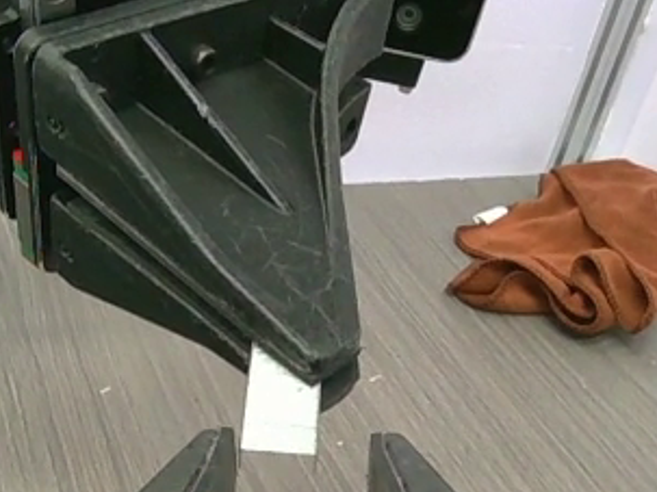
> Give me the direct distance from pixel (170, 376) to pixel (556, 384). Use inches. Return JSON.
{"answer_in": 10.0}
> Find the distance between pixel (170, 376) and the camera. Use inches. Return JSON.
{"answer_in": 19.8}
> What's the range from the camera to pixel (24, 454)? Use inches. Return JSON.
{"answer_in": 17.0}
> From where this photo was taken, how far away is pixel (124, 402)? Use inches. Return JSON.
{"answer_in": 18.8}
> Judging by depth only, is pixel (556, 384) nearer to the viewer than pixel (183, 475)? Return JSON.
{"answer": false}
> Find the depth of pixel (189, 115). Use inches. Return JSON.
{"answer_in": 6.9}
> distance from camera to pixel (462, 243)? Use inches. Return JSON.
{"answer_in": 27.1}
